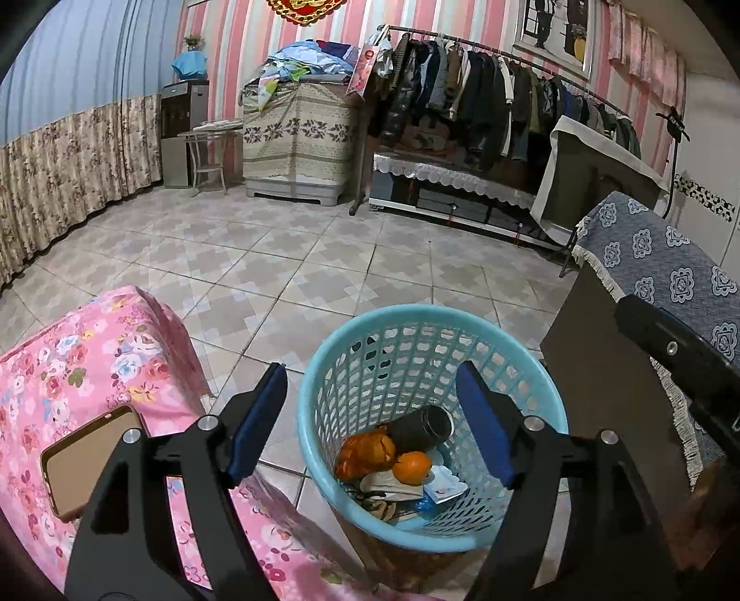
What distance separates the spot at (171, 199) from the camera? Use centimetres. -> The spot at (171, 199) has a depth from the camera of 187.2 cm.
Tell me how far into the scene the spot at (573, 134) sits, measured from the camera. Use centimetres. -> Seen from the camera, the spot at (573, 134) lies at a depth of 117.5 cm.
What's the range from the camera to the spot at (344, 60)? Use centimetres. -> From the viewpoint of this photo, the spot at (344, 60) is 146.6 cm away.
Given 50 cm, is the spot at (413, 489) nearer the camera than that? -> yes
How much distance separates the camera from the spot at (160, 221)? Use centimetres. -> From the viewpoint of this photo, the spot at (160, 221) is 153.5 cm away.
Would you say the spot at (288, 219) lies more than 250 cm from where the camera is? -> no
